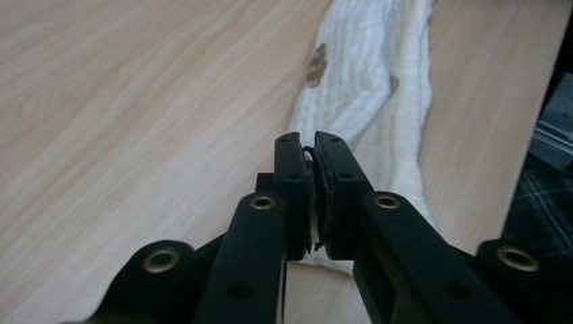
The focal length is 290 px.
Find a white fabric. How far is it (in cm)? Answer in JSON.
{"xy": [350, 105], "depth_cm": 17.7}
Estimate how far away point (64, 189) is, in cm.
16.2
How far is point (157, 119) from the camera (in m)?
0.188
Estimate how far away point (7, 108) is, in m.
0.190
